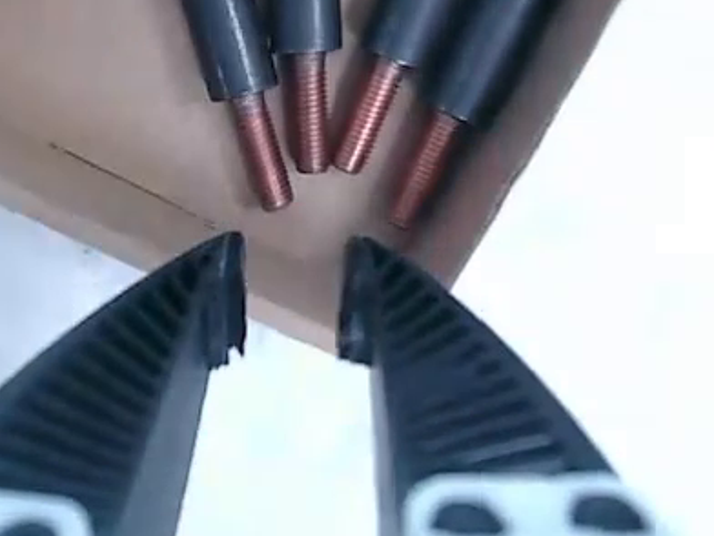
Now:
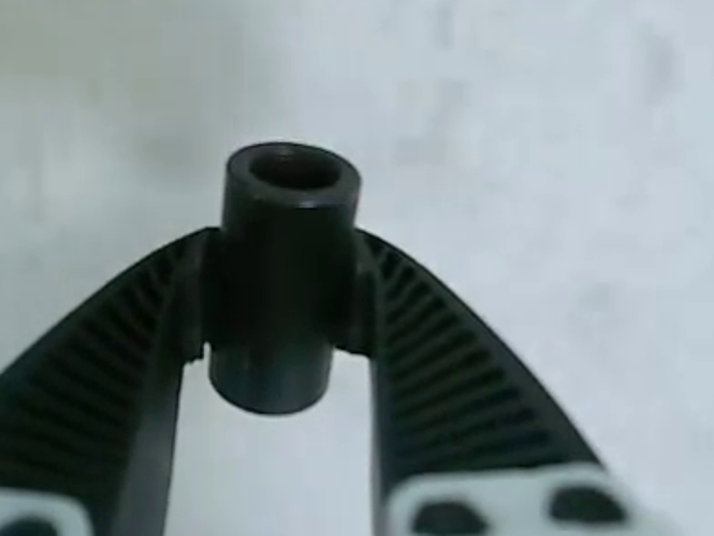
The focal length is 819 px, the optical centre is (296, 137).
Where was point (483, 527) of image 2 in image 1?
on the gripper
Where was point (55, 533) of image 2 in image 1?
on the gripper
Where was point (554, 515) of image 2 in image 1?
on the gripper
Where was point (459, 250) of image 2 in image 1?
out of view
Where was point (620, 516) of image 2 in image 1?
on the gripper
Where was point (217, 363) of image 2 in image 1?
on the gripper
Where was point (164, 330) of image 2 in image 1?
on the gripper
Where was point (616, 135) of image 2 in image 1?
out of view
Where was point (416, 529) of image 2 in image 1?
on the gripper
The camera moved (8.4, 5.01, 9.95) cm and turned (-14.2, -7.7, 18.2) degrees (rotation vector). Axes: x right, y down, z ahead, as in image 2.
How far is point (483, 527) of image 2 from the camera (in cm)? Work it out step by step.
Same point in image 1: it moves with the camera, so can't triangulate
Depth by eye ≈ 7.3 cm
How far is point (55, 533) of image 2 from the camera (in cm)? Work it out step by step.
Same point in image 1: it moves with the camera, so can't triangulate
Depth by eye ≈ 7.2 cm
